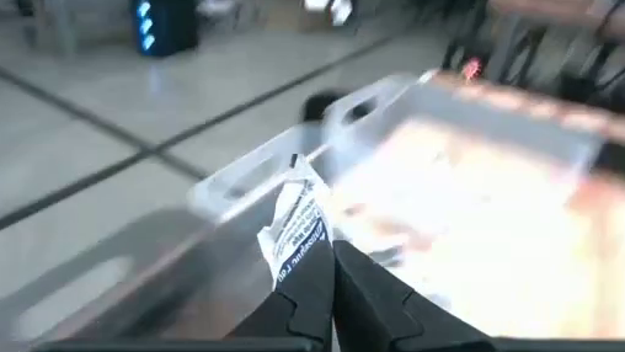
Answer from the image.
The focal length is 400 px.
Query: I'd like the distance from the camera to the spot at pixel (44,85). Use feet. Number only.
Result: 7.8
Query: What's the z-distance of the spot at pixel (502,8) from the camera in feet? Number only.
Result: 5.1
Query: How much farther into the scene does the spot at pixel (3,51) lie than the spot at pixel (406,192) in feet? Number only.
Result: 8.0
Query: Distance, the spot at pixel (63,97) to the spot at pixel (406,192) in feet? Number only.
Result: 8.1
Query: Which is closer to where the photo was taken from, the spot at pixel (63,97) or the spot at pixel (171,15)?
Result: spot at pixel (63,97)
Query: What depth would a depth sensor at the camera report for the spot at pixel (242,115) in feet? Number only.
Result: 7.4
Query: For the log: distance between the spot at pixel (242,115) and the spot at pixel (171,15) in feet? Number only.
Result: 3.9
